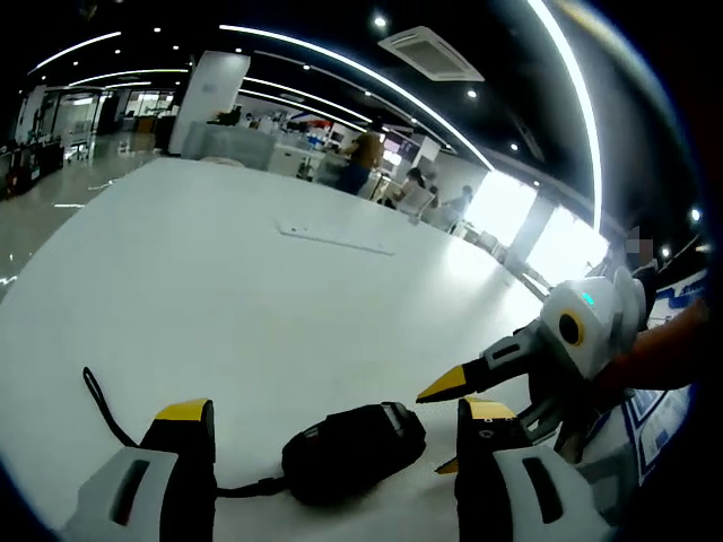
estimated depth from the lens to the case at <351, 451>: 0.1 metres
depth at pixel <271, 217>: 0.5 metres
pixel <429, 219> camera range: 3.7 metres
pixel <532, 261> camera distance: 3.9 metres
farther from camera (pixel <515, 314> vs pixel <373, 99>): Pixel <373, 99>
